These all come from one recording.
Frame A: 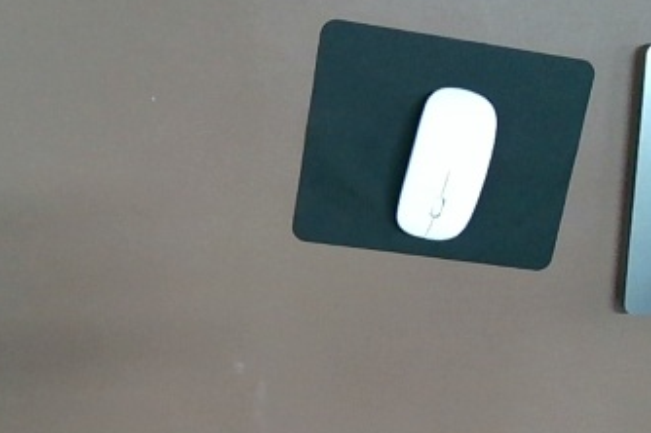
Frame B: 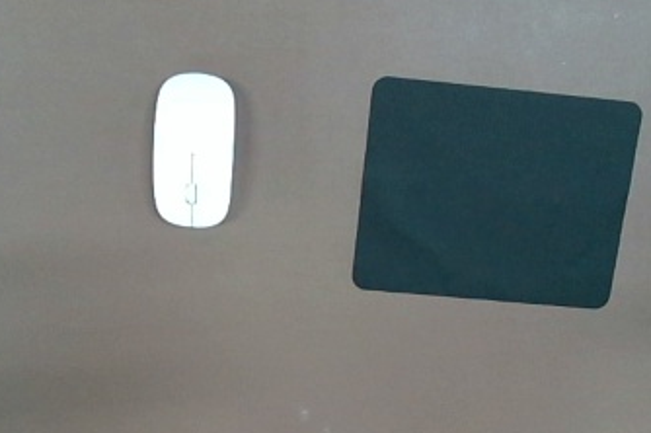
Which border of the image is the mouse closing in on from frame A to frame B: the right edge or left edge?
Left edge
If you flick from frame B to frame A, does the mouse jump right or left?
Right
